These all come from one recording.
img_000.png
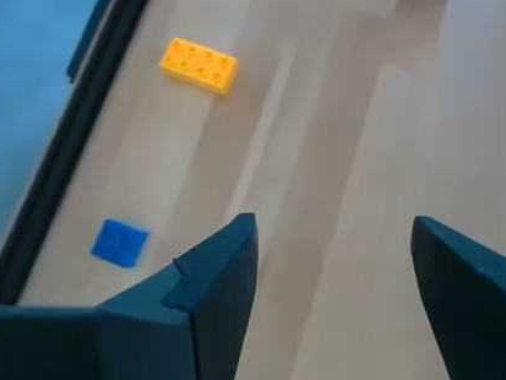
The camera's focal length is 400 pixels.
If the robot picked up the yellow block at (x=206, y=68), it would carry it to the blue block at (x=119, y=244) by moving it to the left in the frame.
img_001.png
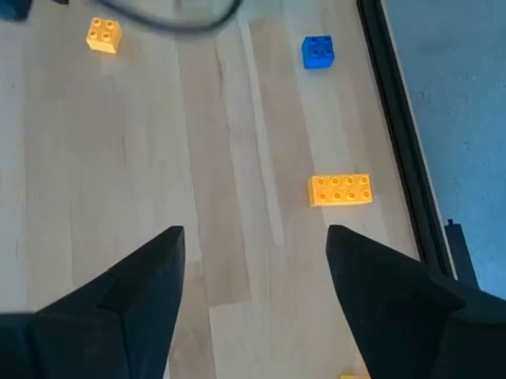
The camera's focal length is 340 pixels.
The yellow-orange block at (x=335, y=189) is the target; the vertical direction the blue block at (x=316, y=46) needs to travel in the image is down.
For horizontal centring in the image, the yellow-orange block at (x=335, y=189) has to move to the left.
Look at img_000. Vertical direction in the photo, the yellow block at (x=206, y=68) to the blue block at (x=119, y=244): down.
